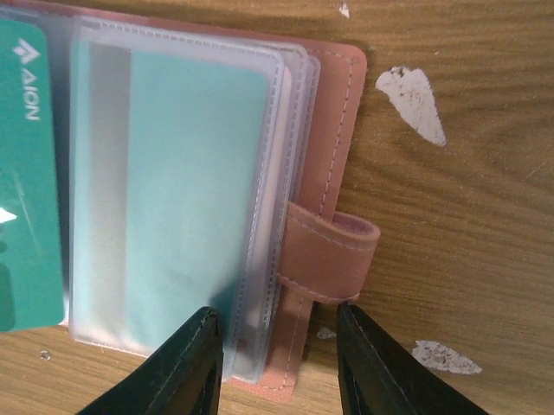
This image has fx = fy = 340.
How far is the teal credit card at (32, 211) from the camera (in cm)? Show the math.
Real size ~ 8.1 cm
Endpoints: (32, 25), (32, 327)
Apparent size = 327 - 25 = 302 px
Distance = focal length * real size / apparent size = 340 * 8.1 / 302 = 9.1 cm
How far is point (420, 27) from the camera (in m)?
0.08
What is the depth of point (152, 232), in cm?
9.1
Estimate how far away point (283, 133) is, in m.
0.08
